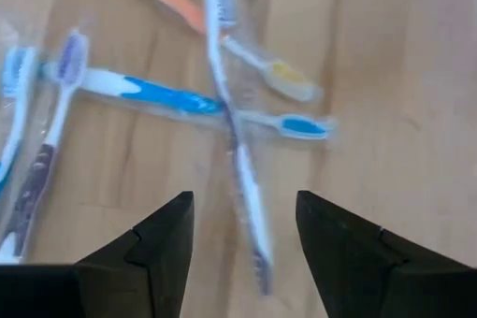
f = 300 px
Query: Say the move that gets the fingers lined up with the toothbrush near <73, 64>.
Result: The offset is 92 millimetres left and 42 millimetres up.
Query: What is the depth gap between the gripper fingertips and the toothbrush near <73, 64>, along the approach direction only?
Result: About 83 millimetres along the axis.
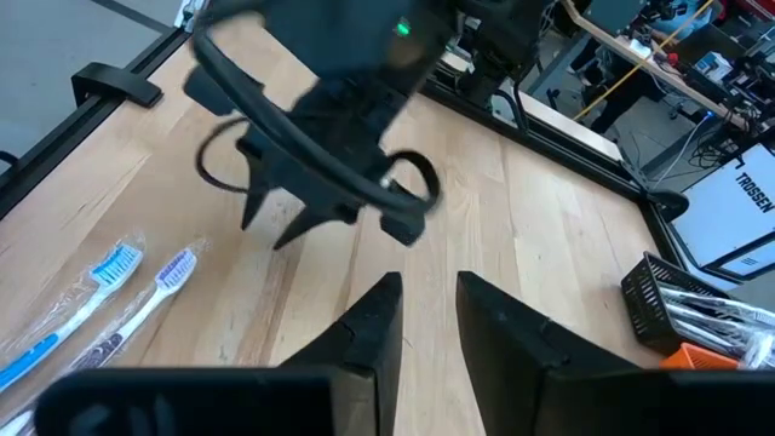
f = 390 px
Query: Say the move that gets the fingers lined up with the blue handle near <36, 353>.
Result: The offset is 199 millimetres left and 84 millimetres down.
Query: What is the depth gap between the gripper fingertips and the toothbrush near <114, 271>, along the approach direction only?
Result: About 119 millimetres along the axis.
